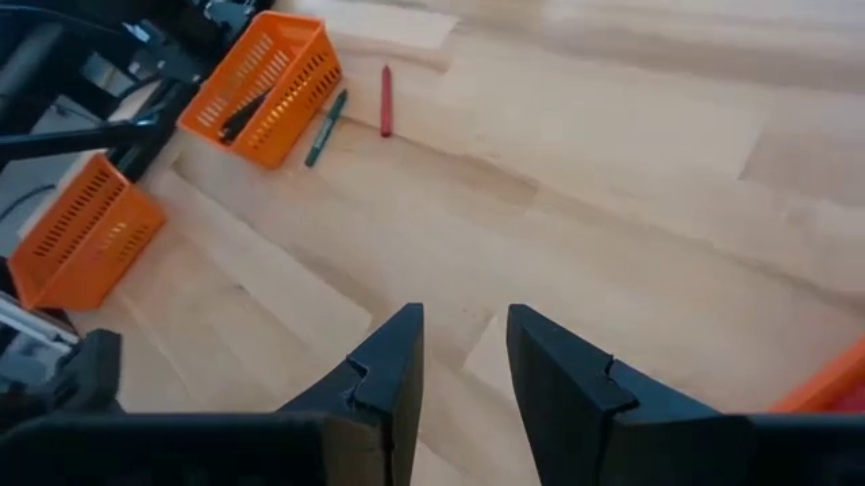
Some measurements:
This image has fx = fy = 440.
| required lateral move for the orange bin at pixel <302, 58> | Left |
| gripper-frame in-plane fingertip move to the red crayon at pixel <385, 72> | Left by 5.4 cm, then up by 6.6 cm |
| TCP to the orange bin at pixel <302, 58> along tool axis | 33.6 cm |
